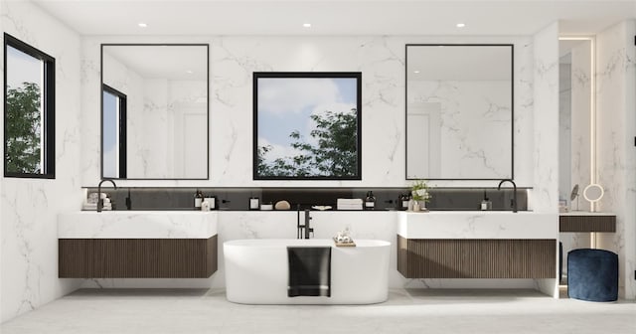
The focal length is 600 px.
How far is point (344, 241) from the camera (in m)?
5.541
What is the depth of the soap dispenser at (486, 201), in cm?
641.0
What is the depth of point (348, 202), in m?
6.324
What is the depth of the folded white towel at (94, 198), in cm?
635.9
